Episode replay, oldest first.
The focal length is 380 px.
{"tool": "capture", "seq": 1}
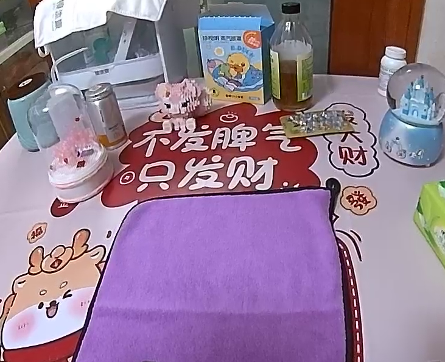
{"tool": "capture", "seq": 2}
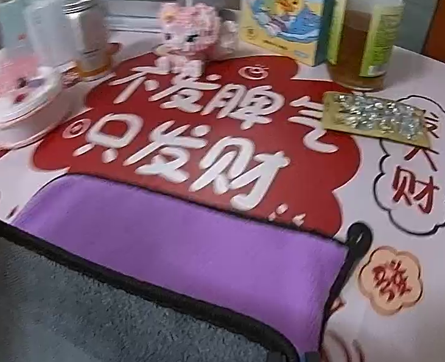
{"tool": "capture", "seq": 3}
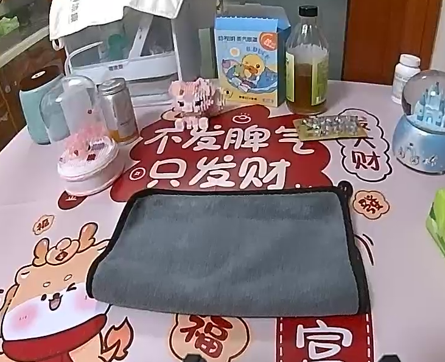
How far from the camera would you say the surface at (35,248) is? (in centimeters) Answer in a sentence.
Relative to the camera, the surface at (35,248) sits at a depth of 48.5 cm.
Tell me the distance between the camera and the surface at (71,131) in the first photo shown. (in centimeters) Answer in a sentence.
The camera sees the surface at (71,131) in the first photo shown at a depth of 53.0 cm.
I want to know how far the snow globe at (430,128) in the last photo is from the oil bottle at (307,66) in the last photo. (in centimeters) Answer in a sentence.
The distance from the snow globe at (430,128) in the last photo to the oil bottle at (307,66) in the last photo is 23.1 cm.
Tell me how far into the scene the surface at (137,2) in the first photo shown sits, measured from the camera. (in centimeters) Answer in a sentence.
In camera coordinates, the surface at (137,2) in the first photo shown has a depth of 59.1 cm.
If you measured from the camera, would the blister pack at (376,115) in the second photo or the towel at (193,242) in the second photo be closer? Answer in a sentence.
Between the towel at (193,242) in the second photo and the blister pack at (376,115) in the second photo, the nearer to the camera turns out to be the towel.
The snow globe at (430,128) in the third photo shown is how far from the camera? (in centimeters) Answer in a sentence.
Looking through the camera, the snow globe at (430,128) in the third photo shown is about 46.9 cm away.
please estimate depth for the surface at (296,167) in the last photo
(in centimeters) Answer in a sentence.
The surface at (296,167) in the last photo has a depth from the camera of 54.4 cm.
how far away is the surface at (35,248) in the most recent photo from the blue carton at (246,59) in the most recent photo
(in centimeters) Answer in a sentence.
A string stretched from the blue carton at (246,59) in the most recent photo to the surface at (35,248) in the most recent photo would measure 47.1 cm.
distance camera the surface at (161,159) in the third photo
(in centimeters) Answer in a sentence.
The distance from the camera to the surface at (161,159) in the third photo is 60.4 cm.
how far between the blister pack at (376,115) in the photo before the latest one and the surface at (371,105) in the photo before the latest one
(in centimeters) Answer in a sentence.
Taking depth into account, the blister pack at (376,115) in the photo before the latest one and the surface at (371,105) in the photo before the latest one are 1.8 cm apart.
